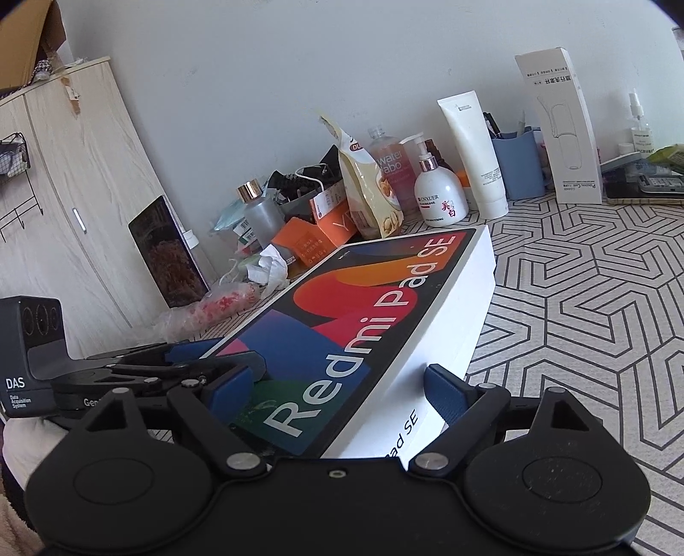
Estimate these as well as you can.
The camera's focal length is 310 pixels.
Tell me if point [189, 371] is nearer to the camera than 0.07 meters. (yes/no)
No
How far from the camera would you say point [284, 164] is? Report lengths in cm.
69.9 centimeters
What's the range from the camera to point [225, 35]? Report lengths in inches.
21.1 inches
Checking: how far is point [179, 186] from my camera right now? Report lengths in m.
0.961 meters
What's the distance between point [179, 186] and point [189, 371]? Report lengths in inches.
40.5 inches
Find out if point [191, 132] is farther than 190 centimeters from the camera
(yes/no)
No
